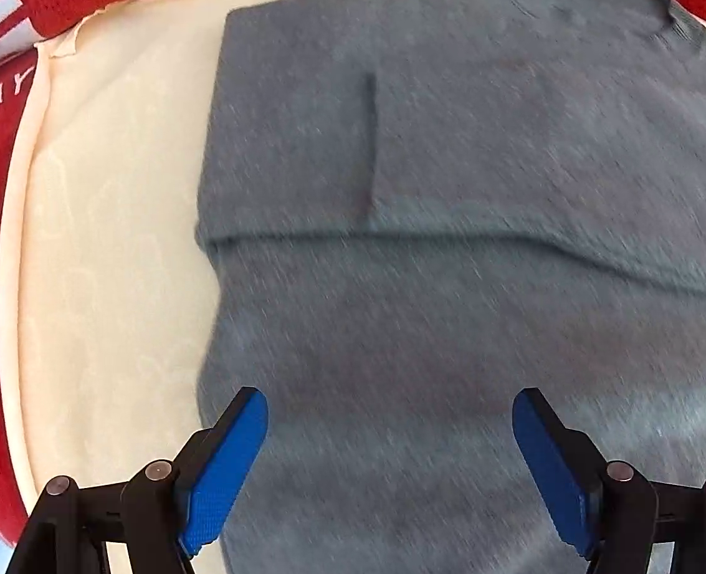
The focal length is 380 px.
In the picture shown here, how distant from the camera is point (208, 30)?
21.8 centimetres

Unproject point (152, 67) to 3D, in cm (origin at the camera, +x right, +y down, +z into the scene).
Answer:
(-15.0, -15.8, 21.9)

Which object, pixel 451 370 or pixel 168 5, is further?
pixel 168 5

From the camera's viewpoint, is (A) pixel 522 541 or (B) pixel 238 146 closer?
(A) pixel 522 541

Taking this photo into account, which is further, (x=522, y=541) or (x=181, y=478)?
(x=522, y=541)

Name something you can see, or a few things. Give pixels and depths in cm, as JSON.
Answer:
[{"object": "grey sweater", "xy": [511, 252], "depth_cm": 16.2}]

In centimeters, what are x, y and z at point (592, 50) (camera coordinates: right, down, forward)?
(15.2, -15.6, 17.8)

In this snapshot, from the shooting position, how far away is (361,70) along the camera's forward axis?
184mm

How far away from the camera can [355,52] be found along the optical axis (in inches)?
7.32

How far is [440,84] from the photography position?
0.589 feet

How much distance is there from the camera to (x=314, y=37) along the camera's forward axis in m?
0.19

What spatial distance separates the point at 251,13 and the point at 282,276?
18.5 cm

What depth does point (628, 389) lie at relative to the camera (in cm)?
13.9

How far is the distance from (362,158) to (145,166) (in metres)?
0.13

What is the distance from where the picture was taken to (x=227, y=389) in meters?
0.16

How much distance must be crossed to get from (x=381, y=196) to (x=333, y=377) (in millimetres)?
83

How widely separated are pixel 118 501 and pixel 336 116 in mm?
183

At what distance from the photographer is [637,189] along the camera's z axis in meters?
0.16
